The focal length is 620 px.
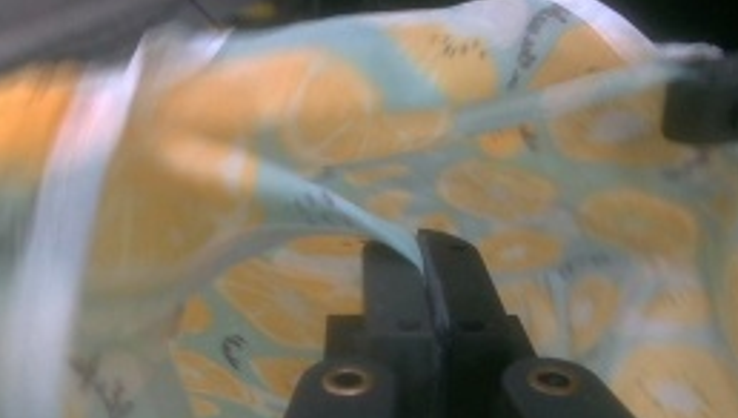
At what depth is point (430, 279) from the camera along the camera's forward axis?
96 millimetres

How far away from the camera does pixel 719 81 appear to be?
0.19m

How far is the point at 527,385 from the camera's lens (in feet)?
0.23

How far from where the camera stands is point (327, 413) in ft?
0.21

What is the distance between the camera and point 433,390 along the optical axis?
0.08 m

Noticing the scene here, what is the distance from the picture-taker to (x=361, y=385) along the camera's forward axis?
70 millimetres

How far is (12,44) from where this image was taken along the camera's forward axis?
1.50 m

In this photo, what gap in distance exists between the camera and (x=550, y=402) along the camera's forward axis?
2.60 inches

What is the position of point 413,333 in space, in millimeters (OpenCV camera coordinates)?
(6, 16, 81)

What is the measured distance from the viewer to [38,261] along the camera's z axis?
106mm
